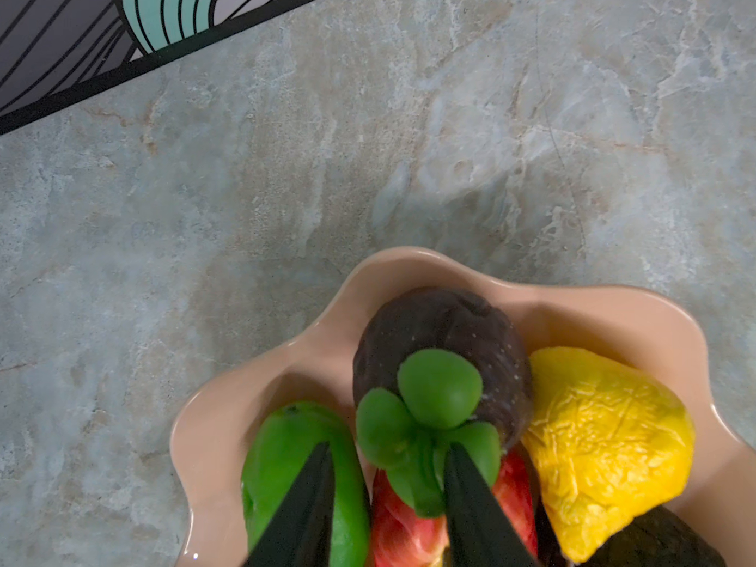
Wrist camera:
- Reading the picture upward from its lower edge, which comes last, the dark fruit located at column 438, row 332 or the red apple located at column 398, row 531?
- The dark fruit
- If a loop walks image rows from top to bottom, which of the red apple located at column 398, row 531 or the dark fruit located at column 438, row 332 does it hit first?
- The dark fruit
